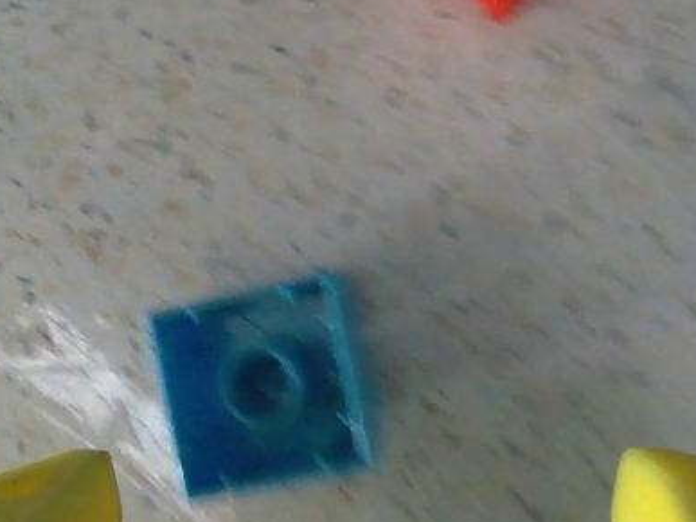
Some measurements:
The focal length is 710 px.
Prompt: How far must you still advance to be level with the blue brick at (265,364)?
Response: 2.7cm.

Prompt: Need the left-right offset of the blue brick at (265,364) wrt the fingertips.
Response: Left: 1.6cm.

